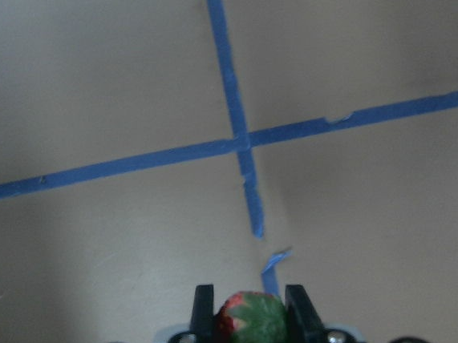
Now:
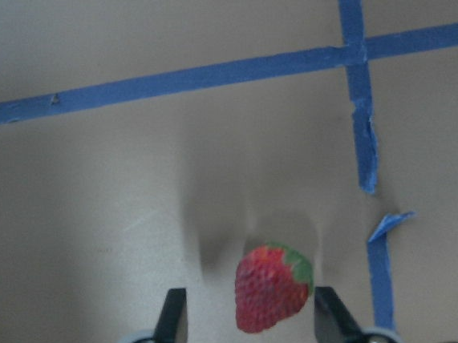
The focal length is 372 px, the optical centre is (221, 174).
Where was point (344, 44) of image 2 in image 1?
[234, 137]
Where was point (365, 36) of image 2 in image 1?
[248, 131]
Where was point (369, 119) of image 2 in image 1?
[255, 187]
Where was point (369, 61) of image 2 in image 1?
[252, 148]
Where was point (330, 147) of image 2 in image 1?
[229, 207]
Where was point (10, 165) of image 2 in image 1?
[14, 225]
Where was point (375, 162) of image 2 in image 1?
[261, 216]
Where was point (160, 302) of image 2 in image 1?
[119, 318]
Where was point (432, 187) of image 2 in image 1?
[302, 233]
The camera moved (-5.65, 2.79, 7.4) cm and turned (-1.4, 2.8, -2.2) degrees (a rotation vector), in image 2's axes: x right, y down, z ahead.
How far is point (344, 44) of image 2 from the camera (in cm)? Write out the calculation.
Match in image 1: (234, 137)
Lens distortion: small
Without the rotation = (234, 137) rotated by (1.4, -2.8, 2.2) degrees = (217, 128)
Shift in x = 217 - 344 = -127 px
Pixels from centre = 217 - 221 = -4 px
Depth = (focal length * move right - pixels from centre * move ahead) / shift = (372 * (-5.65) - (-4) * 7.4) / (-127) = (-2101.8 - (-29.6)) / (-127) = -2072.2 / (-127) = 16.3 cm
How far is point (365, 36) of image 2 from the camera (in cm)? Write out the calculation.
Match in image 1: (248, 131)
Lens distortion: small
Without the rotation = (248, 131) rotated by (1.4, -2.8, 2.2) degrees = (232, 123)
Shift in x = 232 - 365 = -133 px
Pixels from centre = 232 - 221 = 11 px
Depth = (focal length * move right - pixels from centre * move ahead) / shift = (372 * (-5.65) - 11 * 7.4) / (-133) = (-2101.8 - 81.4) / (-133) = -2183.2 / (-133) = 16.4 cm
